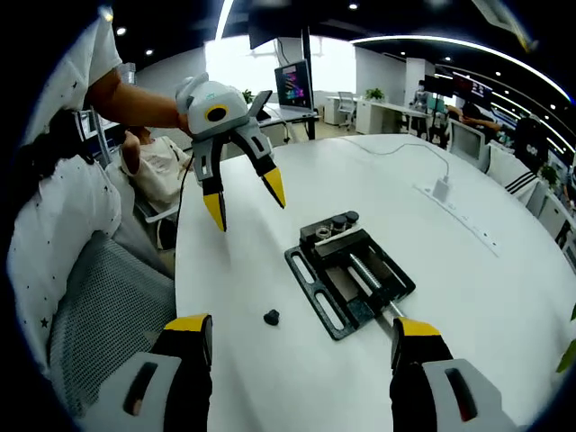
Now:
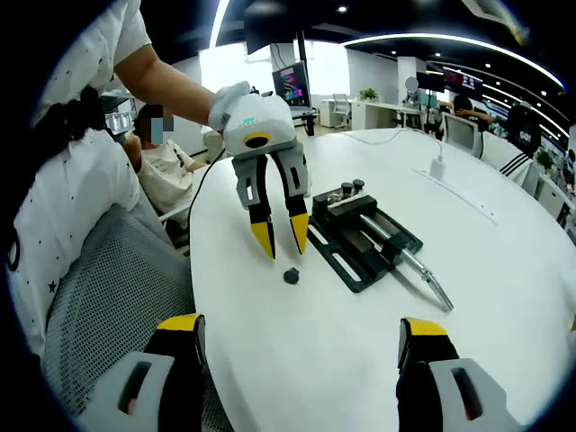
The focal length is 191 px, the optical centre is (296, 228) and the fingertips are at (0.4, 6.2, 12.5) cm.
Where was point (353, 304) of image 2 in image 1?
[332, 352]
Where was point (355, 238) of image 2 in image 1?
[341, 280]
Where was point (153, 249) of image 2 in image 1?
[137, 275]
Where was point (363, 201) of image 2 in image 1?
[355, 237]
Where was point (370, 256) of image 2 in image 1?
[355, 305]
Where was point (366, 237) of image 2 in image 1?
[354, 278]
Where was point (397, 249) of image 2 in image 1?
[384, 302]
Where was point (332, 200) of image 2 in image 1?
[321, 235]
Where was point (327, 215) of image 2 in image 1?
[314, 252]
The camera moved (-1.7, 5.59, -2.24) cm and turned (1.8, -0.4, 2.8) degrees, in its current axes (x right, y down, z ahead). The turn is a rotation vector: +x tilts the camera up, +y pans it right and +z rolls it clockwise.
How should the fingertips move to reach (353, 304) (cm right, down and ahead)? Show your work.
In image 1: (332, 352)
Lens distortion: too large to triangulate
Depth ≈ 19.7 cm
Right of the camera ≈ 6.4 cm
Down from the camera ≈ 8.6 cm
Offset = (right, down, depth) - fingertips = (6.4, 8.6, 19.7) - (0.4, 6.2, 12.5) = (6.0, 2.4, 7.2) cm
Would the fingertips close on that exact spot? no
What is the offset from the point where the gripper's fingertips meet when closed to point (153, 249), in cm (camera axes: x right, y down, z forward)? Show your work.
In image 1: (137, 275)
Lens distortion: too large to triangulate
Depth ≈ 22.3 cm
Right of the camera ≈ -21.0 cm
Down from the camera ≈ 3.2 cm
Offset = (right, down, depth) - fingertips = (-21.0, 3.2, 22.3) - (0.4, 6.2, 12.5) = (-21.4, -3.0, 9.8) cm
Would the fingertips close on that exact spot? no
